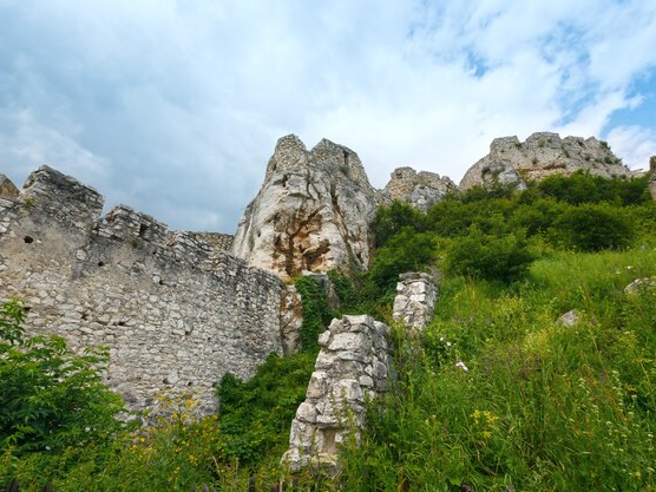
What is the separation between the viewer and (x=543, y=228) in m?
14.3

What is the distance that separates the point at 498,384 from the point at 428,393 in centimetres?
82

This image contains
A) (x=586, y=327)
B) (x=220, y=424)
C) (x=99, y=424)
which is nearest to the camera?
(x=99, y=424)

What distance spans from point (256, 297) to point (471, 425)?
8341mm

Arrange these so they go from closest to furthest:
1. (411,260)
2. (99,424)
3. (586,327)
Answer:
1. (99,424)
2. (586,327)
3. (411,260)

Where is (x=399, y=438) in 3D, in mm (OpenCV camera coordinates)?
(745, 1992, 3672)

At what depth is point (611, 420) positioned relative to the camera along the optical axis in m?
2.89

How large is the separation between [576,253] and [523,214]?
4299mm

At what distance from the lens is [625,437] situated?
2.43 meters

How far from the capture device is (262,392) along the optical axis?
8758 mm

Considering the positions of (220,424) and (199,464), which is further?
(220,424)

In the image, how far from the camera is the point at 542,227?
14394 mm

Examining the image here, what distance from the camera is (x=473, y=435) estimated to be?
3.32 metres

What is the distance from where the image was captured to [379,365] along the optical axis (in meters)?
4.94

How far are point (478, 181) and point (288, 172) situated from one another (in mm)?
18988

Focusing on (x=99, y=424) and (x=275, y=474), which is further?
(x=99, y=424)

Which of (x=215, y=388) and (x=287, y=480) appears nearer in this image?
(x=287, y=480)

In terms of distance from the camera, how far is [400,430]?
3.72 m

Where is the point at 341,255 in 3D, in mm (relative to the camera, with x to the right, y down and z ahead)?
(601, 399, 15153)

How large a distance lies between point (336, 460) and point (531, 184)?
25821 millimetres

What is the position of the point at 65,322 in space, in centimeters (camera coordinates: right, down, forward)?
(-475, 139, 663)

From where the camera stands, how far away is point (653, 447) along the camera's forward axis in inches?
92.7

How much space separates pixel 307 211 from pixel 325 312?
5.86 meters
